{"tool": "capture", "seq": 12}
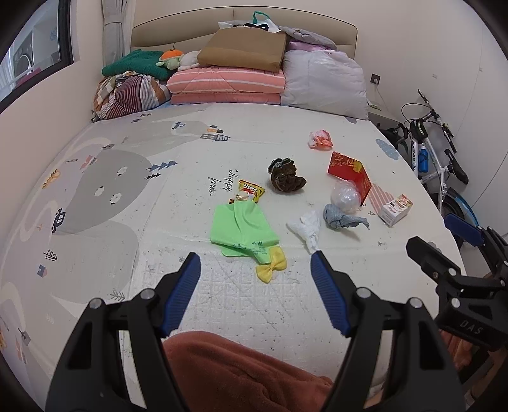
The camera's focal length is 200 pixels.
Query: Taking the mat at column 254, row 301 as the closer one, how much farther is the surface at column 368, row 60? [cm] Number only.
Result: 73.5
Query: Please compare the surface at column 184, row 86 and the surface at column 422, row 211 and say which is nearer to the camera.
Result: surface at column 422, row 211
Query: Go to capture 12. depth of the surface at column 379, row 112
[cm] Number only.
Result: 115.5
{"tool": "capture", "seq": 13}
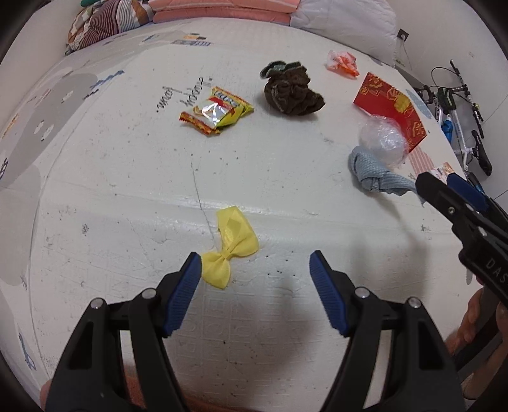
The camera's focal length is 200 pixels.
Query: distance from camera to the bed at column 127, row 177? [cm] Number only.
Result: 17.7
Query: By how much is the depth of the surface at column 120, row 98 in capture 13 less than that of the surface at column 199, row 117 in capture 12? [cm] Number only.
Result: 53.3
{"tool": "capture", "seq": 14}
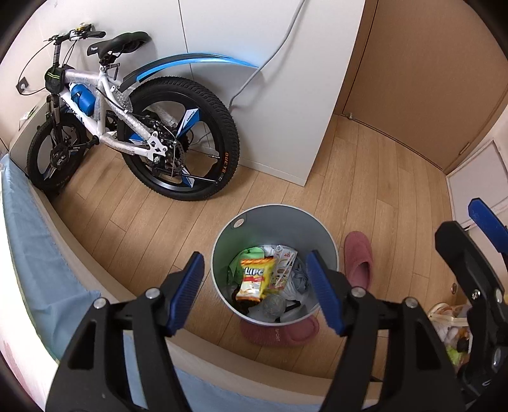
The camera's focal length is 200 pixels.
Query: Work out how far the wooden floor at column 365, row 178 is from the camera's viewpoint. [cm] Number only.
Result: 73.5
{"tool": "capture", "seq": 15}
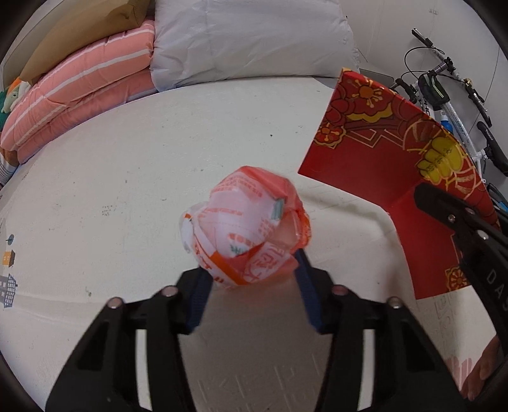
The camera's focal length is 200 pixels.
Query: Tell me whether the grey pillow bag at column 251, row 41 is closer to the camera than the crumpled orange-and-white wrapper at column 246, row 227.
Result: nope
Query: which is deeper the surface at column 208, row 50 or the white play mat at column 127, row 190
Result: surface at column 208, row 50
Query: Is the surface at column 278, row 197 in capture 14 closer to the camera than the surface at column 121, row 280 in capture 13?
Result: nope
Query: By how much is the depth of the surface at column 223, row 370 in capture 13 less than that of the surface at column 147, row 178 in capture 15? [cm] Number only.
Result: 5.1
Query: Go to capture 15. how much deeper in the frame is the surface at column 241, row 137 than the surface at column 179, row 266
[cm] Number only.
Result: 8.8
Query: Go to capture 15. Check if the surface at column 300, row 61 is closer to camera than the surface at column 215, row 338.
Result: nope
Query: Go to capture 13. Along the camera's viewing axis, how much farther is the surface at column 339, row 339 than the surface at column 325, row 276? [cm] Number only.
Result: 6.0
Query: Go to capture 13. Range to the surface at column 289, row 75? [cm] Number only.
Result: 21.4
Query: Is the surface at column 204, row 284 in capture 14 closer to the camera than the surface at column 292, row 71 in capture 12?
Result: yep
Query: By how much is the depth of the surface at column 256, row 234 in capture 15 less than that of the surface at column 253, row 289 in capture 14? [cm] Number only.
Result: 22.9
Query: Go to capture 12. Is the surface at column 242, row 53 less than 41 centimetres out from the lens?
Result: nope
